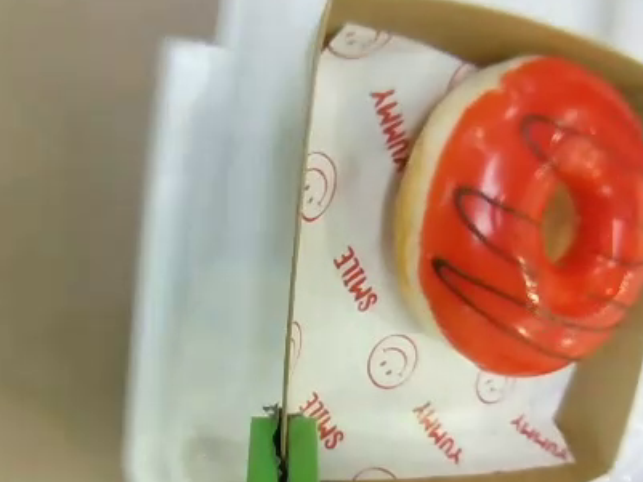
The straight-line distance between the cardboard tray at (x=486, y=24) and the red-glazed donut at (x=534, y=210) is 6 cm.
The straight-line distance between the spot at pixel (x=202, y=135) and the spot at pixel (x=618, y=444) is 21 cm.
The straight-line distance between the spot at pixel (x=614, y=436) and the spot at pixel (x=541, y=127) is 14 cm.
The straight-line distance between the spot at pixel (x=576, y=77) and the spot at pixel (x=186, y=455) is 19 cm.
